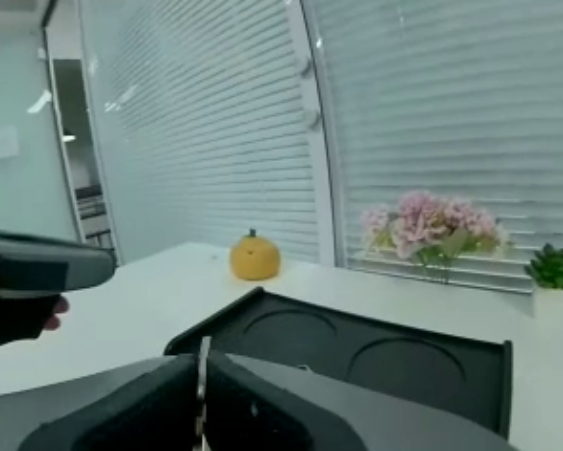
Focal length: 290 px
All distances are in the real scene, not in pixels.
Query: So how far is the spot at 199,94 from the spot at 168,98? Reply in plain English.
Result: The distance from the spot at 199,94 to the spot at 168,98 is 142 mm.
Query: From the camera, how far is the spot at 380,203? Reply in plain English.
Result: In this image, the depth of the spot at 380,203 is roughly 449 mm.
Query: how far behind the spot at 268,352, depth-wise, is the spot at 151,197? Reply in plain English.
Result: From the viewpoint, the spot at 151,197 is farther than the spot at 268,352 by approximately 697 mm.
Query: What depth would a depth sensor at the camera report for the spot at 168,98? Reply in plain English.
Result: The spot at 168,98 has a depth from the camera of 744 mm.
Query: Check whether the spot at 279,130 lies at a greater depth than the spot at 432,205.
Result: yes
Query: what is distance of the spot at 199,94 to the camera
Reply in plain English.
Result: Looking through the camera, the spot at 199,94 is about 671 mm away.
